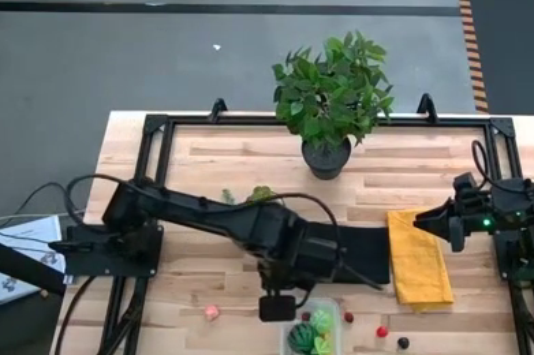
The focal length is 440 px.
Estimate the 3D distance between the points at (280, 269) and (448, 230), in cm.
29.3
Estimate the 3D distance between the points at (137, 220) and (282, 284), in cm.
26.1
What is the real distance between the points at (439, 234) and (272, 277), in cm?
32.2
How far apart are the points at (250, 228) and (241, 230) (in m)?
0.014
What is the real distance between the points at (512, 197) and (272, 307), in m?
0.431
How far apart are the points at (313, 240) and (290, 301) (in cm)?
14.1
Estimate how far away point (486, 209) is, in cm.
77.9
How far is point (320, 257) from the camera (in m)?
0.645
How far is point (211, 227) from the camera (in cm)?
62.1
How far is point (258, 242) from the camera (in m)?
0.588
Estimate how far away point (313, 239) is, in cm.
66.0
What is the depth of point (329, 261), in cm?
64.4
